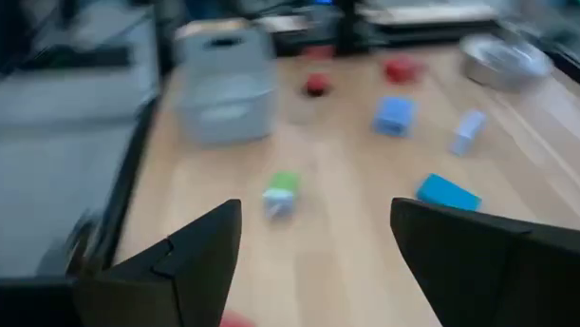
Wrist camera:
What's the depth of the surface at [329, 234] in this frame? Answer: 342mm.
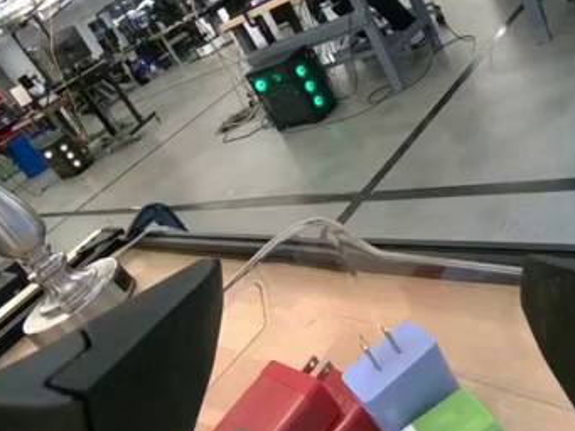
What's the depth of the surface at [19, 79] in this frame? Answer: 5068mm.
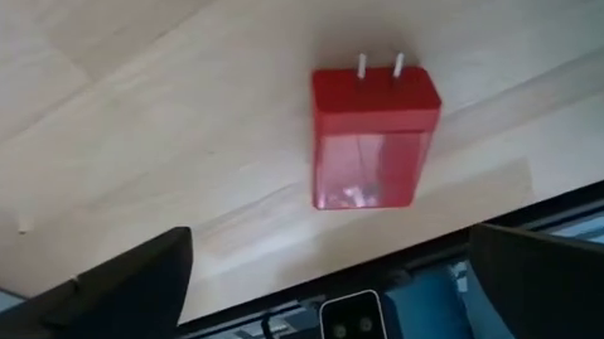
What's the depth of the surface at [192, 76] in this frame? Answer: 160mm.
